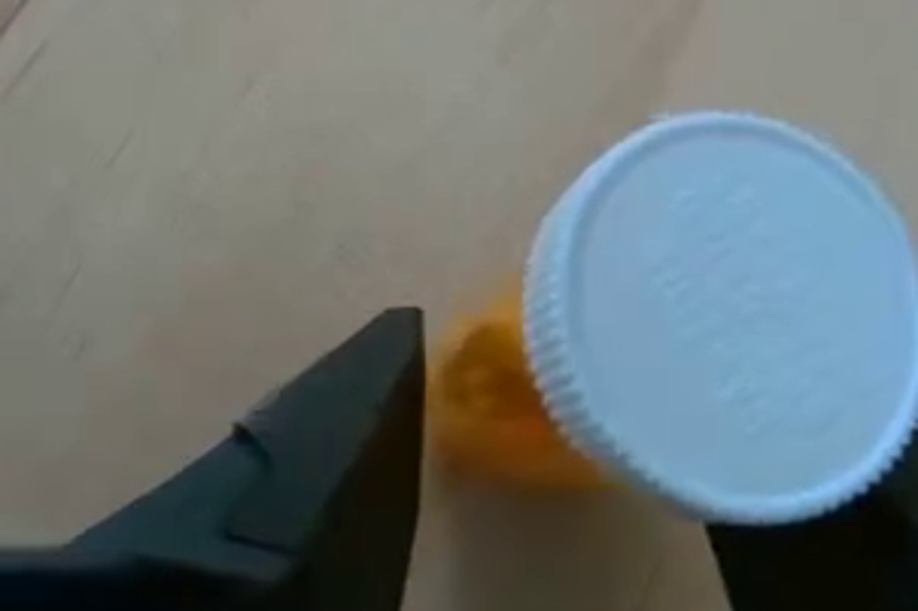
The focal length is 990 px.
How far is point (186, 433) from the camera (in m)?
0.119
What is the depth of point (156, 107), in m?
0.128
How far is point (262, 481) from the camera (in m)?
0.066
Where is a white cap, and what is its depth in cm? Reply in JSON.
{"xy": [728, 317], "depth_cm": 6.2}
